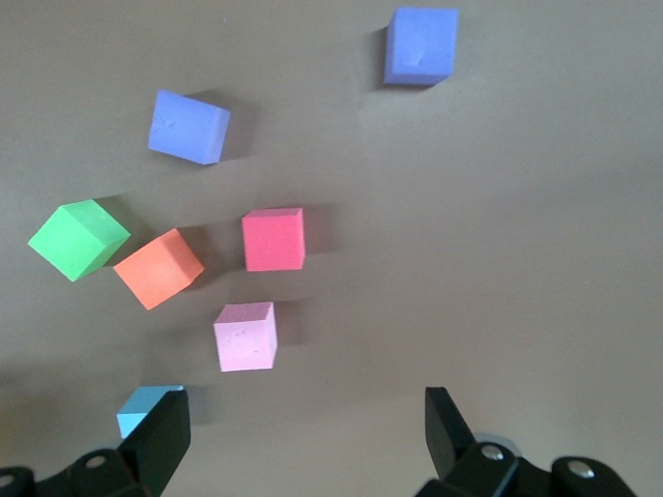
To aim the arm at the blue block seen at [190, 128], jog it 132 mm left and 153 mm up.
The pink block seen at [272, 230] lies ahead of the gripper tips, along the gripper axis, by 274 mm.
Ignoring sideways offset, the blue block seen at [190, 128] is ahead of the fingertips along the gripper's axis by 260 mm.
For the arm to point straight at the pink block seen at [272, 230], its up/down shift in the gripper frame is 50 mm up.
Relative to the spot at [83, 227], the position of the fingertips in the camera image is lower.
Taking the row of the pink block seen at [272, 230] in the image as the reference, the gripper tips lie below it.
